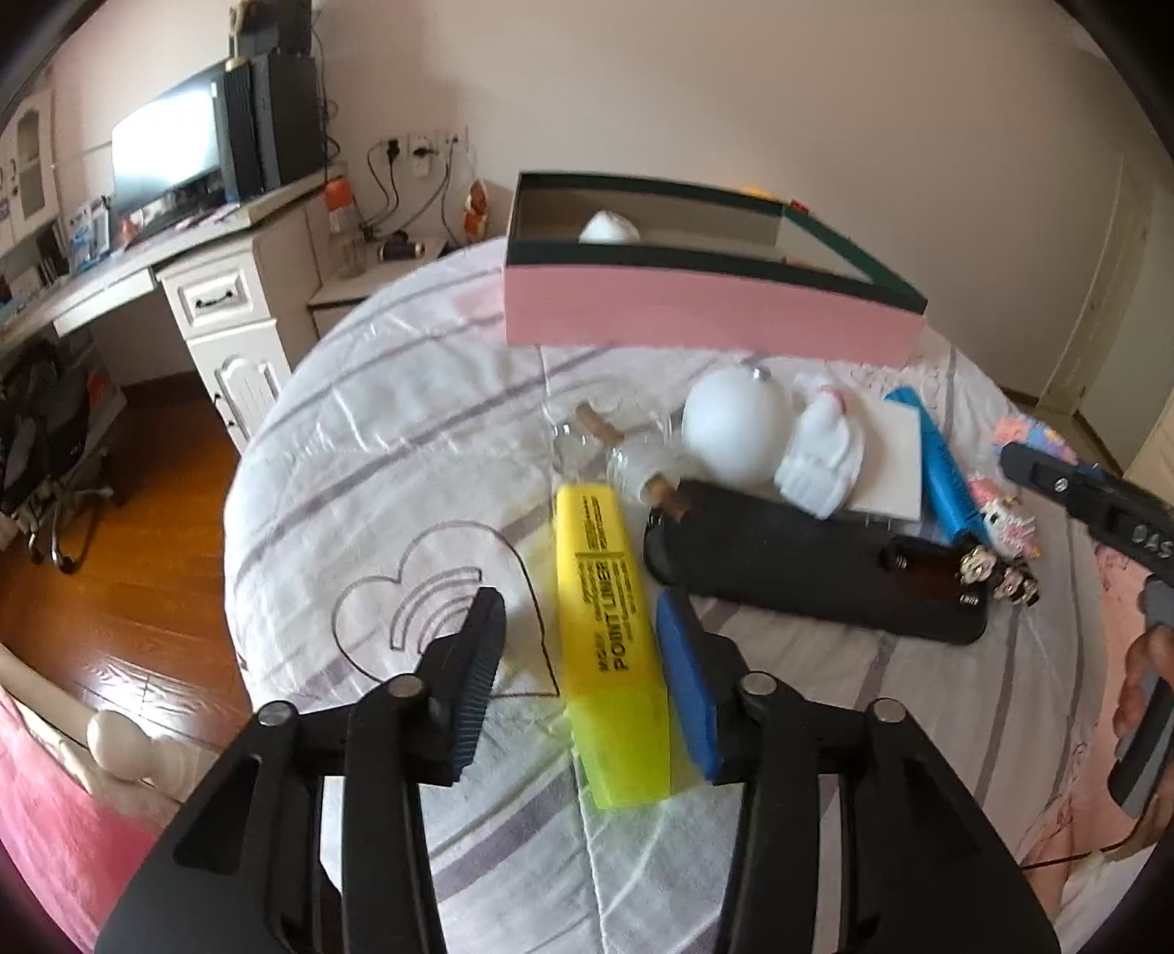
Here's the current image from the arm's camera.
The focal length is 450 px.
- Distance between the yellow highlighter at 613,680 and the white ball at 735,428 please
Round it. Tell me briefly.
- Best guess: 0.09 meters.
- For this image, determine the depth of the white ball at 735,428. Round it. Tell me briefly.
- Roughly 0.14 meters from the viewpoint.
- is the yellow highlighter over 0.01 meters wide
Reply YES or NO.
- YES.
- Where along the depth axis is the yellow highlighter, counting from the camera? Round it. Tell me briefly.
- 0.10 meters from the camera.
